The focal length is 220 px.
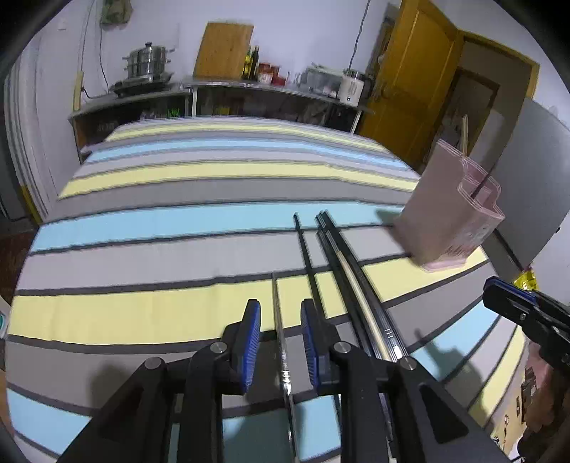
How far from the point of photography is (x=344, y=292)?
19.3cm

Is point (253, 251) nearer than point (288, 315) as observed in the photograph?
No

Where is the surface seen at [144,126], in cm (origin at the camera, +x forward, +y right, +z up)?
(37.7, -32.1, 28.5)

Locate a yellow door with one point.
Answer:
(410, 78)

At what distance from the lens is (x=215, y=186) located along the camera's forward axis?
0.260 metres

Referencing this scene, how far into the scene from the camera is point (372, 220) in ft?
0.921

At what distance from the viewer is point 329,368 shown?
7.0 cm

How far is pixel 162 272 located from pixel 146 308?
0.036m

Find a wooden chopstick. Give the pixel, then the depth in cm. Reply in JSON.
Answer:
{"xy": [356, 285], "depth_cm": 20.0}

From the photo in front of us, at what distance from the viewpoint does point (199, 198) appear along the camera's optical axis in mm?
239

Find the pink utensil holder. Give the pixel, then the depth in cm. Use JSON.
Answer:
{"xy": [452, 214], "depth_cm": 19.2}

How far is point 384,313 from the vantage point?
0.603 ft

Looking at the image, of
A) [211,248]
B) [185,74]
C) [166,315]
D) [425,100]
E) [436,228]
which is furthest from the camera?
[425,100]

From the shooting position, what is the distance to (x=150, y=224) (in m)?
0.198

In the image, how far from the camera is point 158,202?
22.1 cm

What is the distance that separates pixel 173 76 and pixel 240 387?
65.70 inches

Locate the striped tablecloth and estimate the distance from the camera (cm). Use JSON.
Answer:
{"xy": [178, 306], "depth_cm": 15.2}

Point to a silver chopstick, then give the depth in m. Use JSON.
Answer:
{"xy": [281, 338], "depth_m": 0.154}

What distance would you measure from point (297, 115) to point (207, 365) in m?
1.684

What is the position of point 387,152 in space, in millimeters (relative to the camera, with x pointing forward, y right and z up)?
(565, 318, 293)

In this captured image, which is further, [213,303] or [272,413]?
[213,303]

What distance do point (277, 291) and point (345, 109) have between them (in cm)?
168.8
